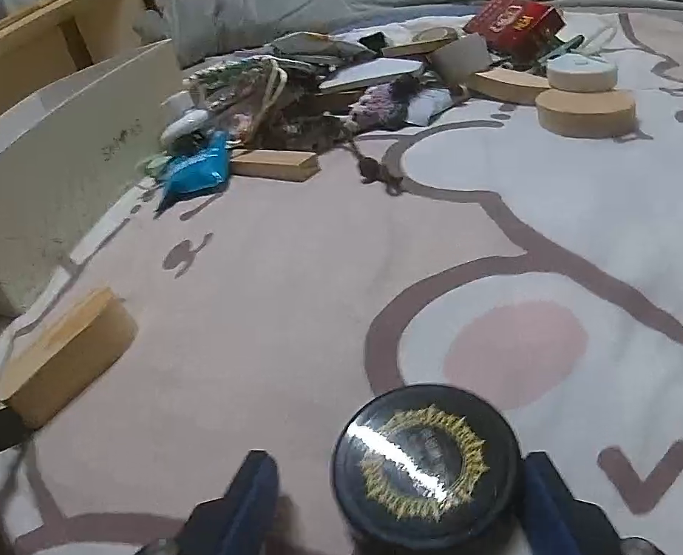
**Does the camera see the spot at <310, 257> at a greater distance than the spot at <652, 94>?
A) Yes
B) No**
B

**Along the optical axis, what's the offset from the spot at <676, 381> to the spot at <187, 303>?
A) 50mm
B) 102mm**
B

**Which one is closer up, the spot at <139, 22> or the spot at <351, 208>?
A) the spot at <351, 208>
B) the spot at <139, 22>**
A

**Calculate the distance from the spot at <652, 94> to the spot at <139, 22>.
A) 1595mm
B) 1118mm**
B

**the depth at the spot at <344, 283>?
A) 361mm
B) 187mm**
B

